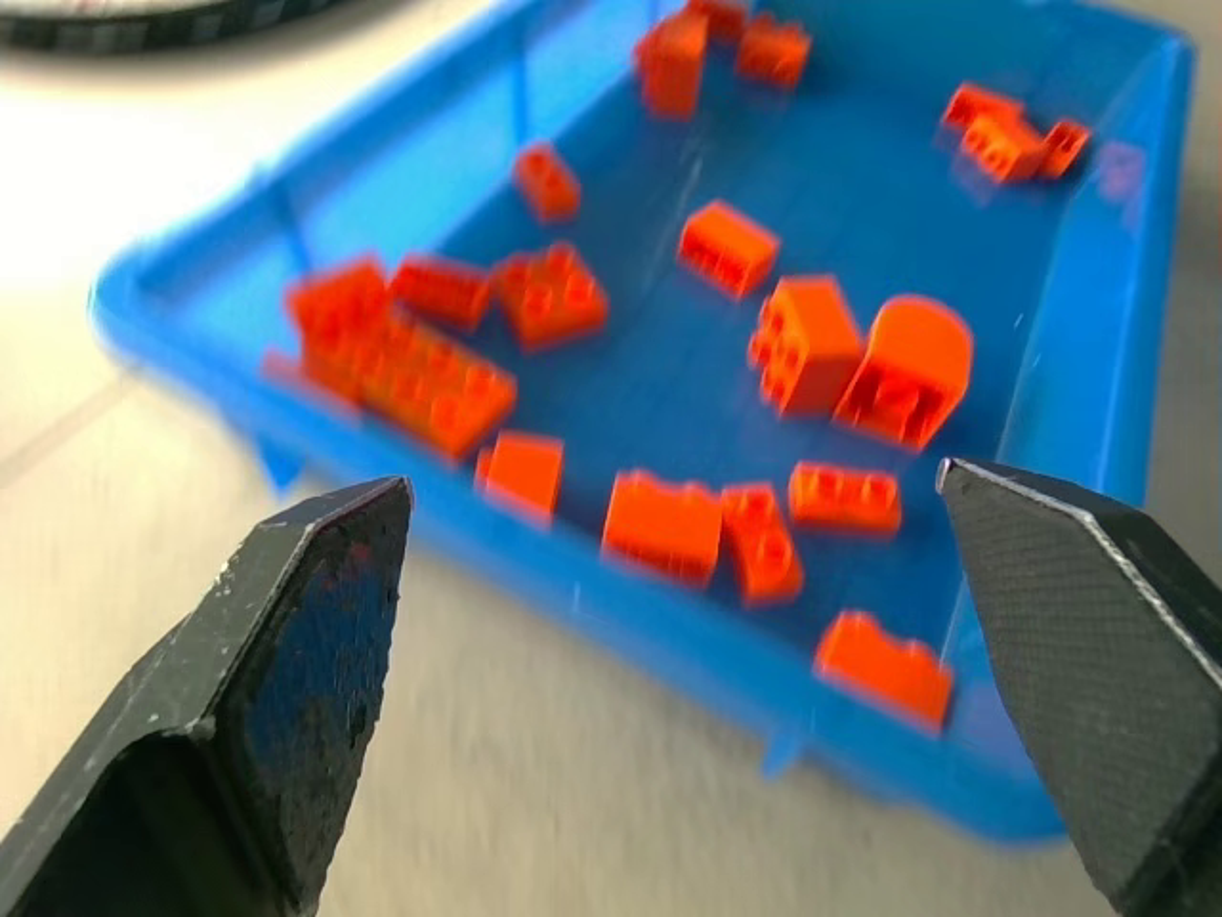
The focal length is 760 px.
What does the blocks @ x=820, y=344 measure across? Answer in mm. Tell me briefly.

The blocks @ x=820, y=344: about 36 mm.

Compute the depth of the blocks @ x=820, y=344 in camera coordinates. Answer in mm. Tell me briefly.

It's roughly 218 mm from the lens.

